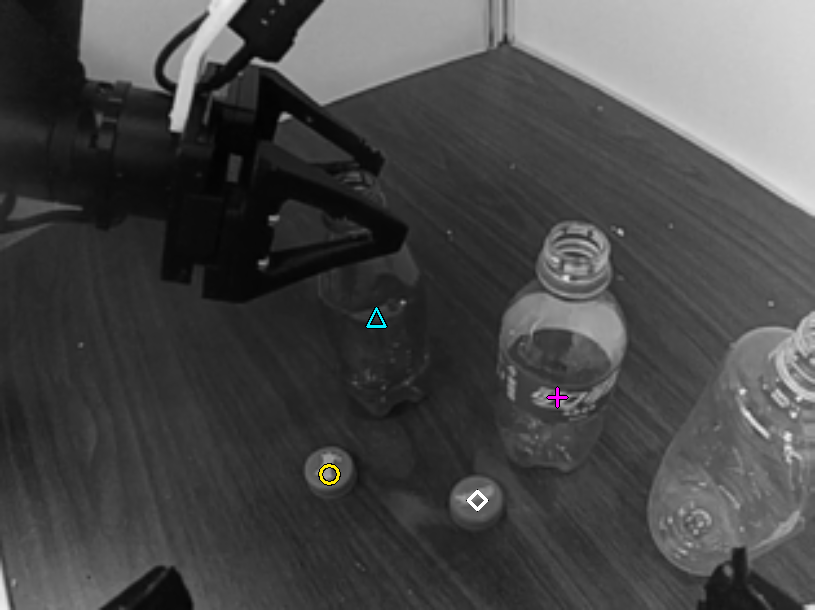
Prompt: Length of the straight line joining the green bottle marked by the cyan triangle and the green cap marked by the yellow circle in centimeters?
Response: 10.0 cm.

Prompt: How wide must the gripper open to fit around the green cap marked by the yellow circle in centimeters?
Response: 2.9 cm.

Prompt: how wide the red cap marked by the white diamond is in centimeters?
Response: 3.0 cm.

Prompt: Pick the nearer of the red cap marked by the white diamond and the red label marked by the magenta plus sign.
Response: The red label.

